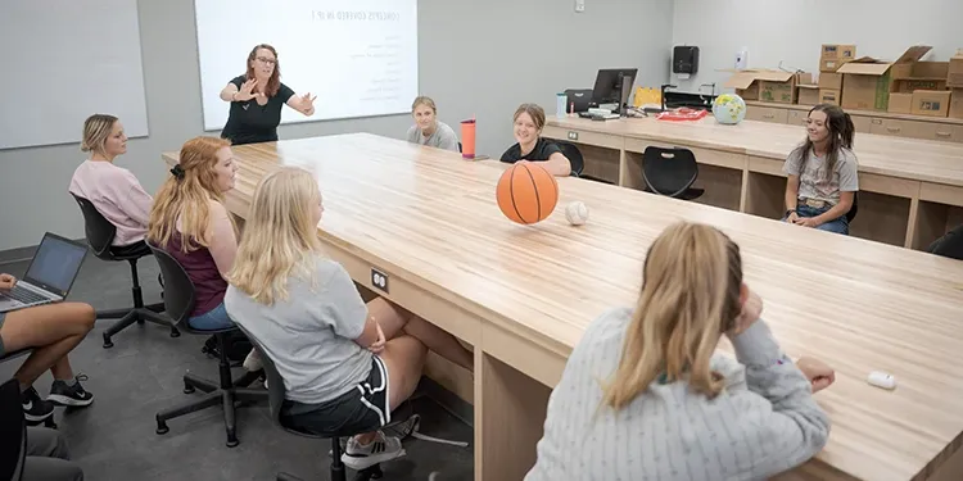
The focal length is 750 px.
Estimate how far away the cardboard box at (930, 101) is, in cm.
634.8
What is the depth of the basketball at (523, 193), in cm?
260.4
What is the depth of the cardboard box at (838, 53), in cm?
700.8
